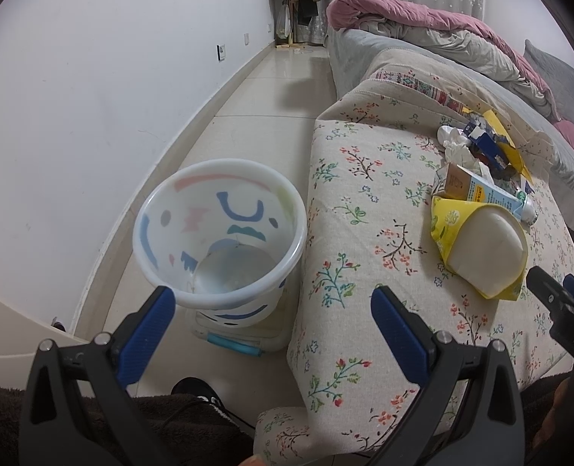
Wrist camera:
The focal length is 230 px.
I want to know how far the white wall at (92, 117) is from the camera. (in inches) Digits only.
13.0
How far off is the white bin at (220, 243) from whoever took this picture (inches)? Digits only.
15.6
Which is closer: the point at (343, 150), the point at (76, 246)?
point at (343, 150)
So how far away from us is the point at (260, 187) in this picture (inches)? Digits only.
11.6
Does the point at (234, 65) or the point at (303, 35) sit farther from the camera?
point at (303, 35)
distance camera the point at (154, 390)
(in inches) Digits only.
14.0
How far back from the lens is the point at (201, 177) (inches)? Digits only.
11.1
Tell me the distance between the white bin at (220, 243) and the white wall at (92, 117). (in inches) Digits only.
16.4
